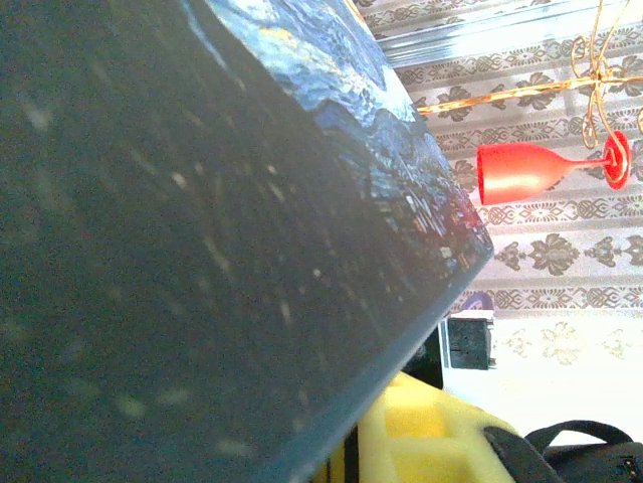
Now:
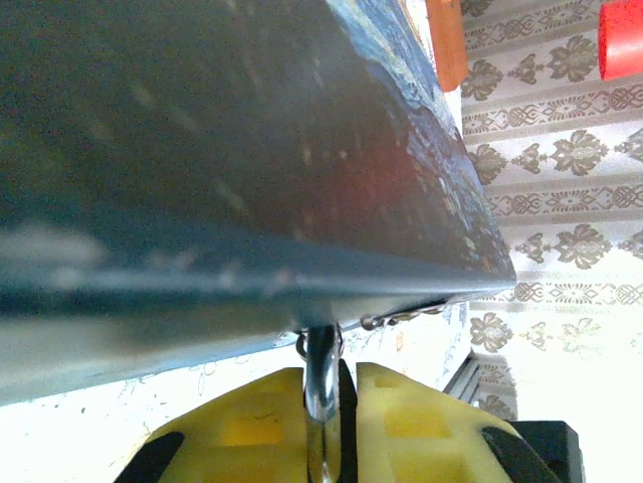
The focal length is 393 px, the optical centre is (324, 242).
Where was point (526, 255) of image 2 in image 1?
hidden
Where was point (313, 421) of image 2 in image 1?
moved
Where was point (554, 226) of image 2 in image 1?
hidden
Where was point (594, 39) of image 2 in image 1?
[475, 165]
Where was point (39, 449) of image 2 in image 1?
out of view
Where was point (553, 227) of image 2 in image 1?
hidden
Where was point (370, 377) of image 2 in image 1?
moved
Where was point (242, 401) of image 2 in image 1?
on the gripper
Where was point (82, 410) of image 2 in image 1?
out of view
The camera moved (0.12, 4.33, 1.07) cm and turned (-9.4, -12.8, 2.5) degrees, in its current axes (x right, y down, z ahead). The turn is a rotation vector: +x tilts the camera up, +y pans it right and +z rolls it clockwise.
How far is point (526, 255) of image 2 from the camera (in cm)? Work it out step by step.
Match in image 1: hidden, so can't triangulate
Estimated depth ≈ 62.2 cm
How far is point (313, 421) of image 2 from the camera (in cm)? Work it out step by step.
Match in image 1: it moved, so can't triangulate
Estimated depth ≈ 6.6 cm
